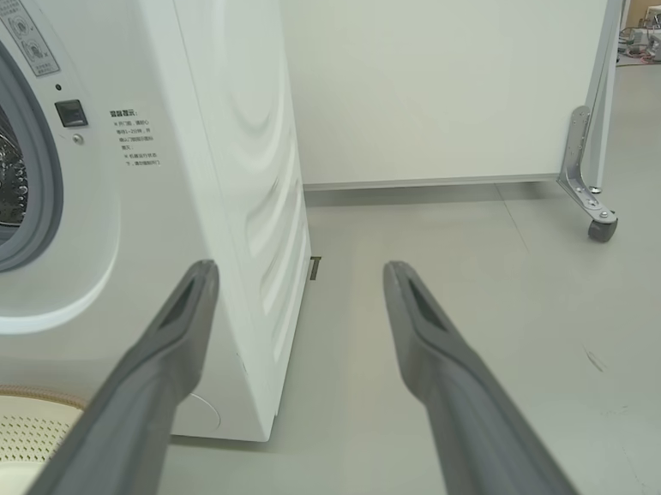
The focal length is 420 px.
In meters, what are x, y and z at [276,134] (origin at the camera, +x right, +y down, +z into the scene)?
(-0.082, -0.164, 0.619)

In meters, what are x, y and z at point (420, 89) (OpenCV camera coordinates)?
(0.191, -0.345, 0.968)

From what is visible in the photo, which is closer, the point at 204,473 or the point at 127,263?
the point at 127,263

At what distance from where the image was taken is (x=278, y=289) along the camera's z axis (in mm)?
619

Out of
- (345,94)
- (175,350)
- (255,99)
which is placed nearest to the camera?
(175,350)

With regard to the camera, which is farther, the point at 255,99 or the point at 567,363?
the point at 567,363

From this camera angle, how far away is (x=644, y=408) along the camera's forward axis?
0.588 meters

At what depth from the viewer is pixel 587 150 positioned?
102.9 centimetres

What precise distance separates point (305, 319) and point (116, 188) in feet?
1.679

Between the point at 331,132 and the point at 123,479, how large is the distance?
40.31 inches

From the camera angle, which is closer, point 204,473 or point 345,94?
point 204,473

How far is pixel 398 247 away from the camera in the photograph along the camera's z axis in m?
0.985

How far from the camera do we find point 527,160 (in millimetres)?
1040

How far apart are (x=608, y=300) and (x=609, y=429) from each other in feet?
0.921

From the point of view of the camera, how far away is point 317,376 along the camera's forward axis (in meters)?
0.676

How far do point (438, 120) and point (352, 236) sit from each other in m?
0.326

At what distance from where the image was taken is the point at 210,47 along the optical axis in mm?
371

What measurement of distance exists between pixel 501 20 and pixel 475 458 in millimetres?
1001

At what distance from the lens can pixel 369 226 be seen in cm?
108.1

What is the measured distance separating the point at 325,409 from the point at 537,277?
0.499 meters

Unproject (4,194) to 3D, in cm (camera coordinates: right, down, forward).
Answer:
(-42.7, -7.0, 50.5)

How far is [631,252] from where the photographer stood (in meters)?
0.891

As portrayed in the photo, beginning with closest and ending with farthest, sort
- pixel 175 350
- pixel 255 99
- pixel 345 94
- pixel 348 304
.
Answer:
pixel 175 350 < pixel 255 99 < pixel 348 304 < pixel 345 94
